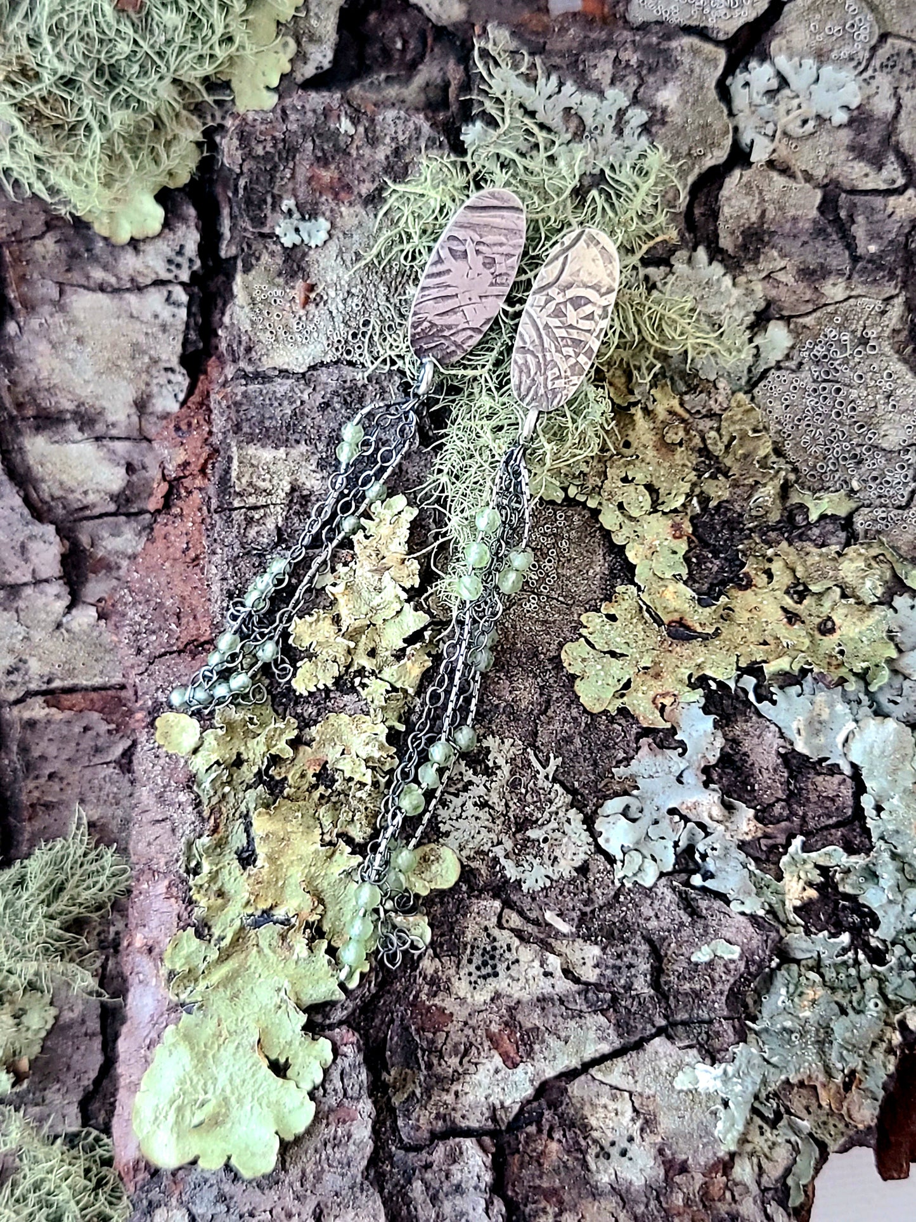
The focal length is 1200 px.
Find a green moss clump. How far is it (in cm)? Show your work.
Pixel: (551, 203)
Opposite edges: (449, 589), (561, 81)
Apparent span = √((561 − 449)² + (589 − 81)²) = 520 px
Real span ≈ 5.8 cm
Depth = focal length × real span / apparent span = 1200 × 5.8 / 520 = 13.4 cm
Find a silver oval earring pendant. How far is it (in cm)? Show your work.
Pixel: (566, 319)
Opposite edges: (532, 409), (598, 231)
Apparent span = √((598 − 532)² + (409 − 231)²) = 190 px
Real span ≈ 2.1 cm
Depth = focal length × real span / apparent span = 1200 × 2.1 / 190 = 13.3 cm
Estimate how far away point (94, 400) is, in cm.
14.1
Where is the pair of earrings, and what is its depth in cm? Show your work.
Pixel: (494, 549)
Opposite edges: (341, 976), (518, 200)
Apparent span = √((518 − 341)² + (976 − 200)²) = 796 px
Real span ≈ 8.8 cm
Depth = focal length × real span / apparent span = 1200 × 8.8 / 796 = 13.3 cm
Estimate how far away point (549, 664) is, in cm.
14.0
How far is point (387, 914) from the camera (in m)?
0.131
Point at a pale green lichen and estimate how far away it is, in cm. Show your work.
Pixel: (284, 869)
Opposite edges: (201, 1162), (397, 498)
Apparent span = √((397 − 201)² + (1162 − 498)²) = 692 px
Real span ≈ 7.6 cm
Depth = focal length × real span / apparent span = 1200 × 7.6 / 692 = 13.2 cm
